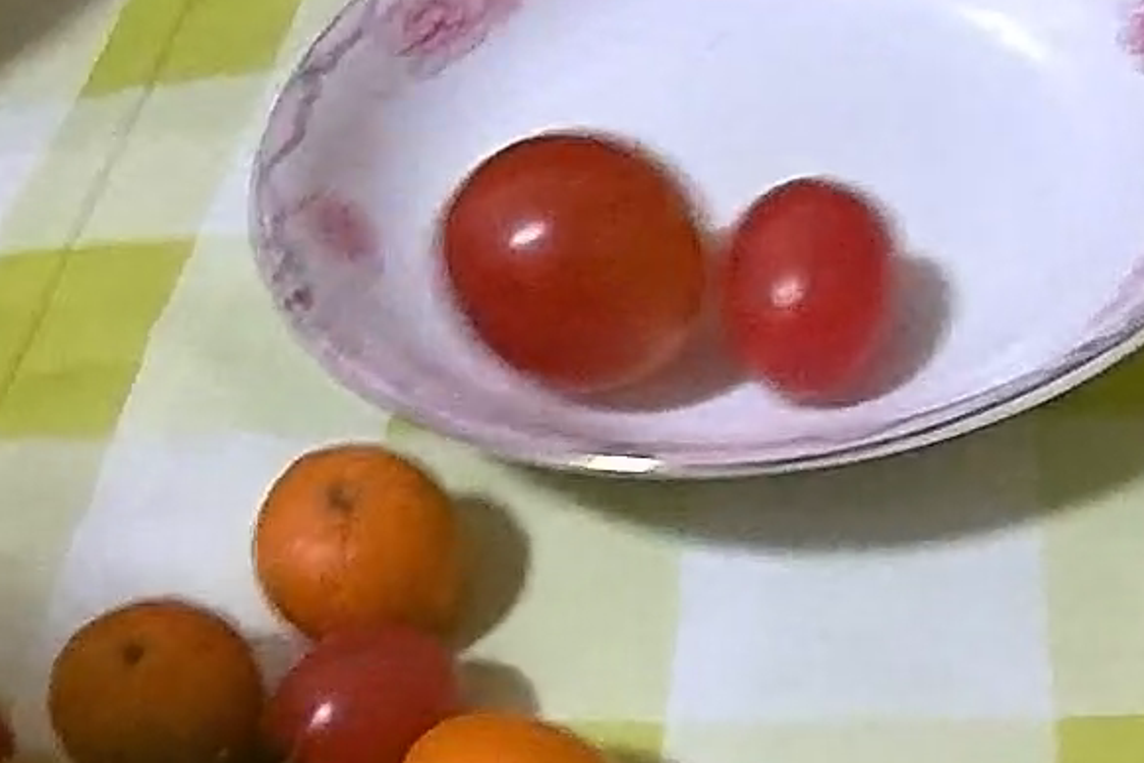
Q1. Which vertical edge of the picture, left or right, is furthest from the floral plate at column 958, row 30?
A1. left

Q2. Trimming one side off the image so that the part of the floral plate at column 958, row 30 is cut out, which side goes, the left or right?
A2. right

